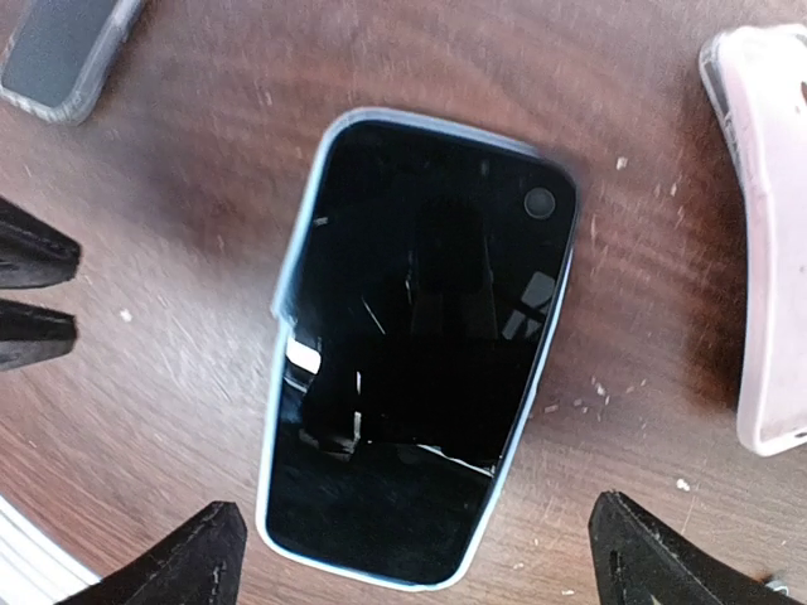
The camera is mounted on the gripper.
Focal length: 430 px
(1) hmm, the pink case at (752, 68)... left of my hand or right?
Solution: right
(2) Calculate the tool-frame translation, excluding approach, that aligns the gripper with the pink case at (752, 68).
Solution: It's 12.0 cm right and 12.1 cm up in the gripper's frame.
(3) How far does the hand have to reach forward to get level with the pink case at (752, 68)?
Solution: The pink case at (752, 68): 6.5 cm.
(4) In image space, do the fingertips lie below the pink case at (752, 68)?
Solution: Yes.
